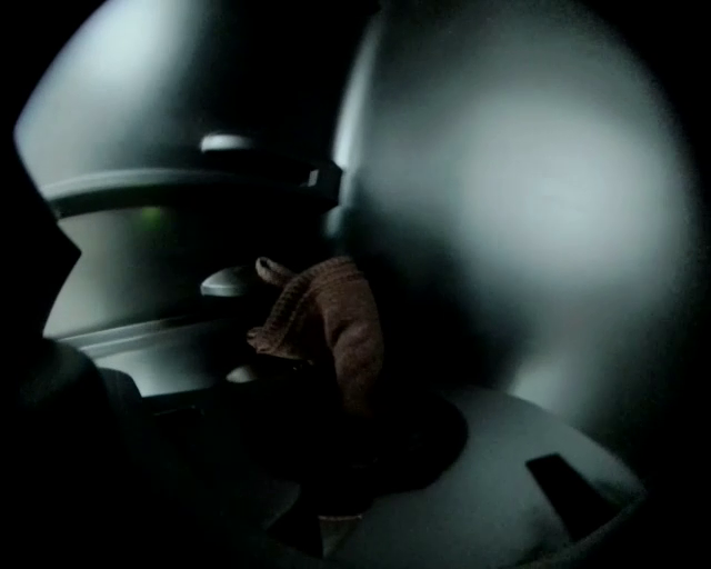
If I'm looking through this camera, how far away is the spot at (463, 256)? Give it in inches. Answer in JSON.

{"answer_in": 2.4}

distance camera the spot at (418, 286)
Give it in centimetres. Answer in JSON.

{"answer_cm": 7.8}

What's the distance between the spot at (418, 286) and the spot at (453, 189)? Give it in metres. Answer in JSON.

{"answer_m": 0.047}

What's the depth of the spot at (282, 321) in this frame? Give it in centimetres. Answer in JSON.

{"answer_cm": 10.3}

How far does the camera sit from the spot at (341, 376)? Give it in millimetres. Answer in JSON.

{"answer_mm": 86}

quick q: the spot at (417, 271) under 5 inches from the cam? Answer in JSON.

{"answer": true}

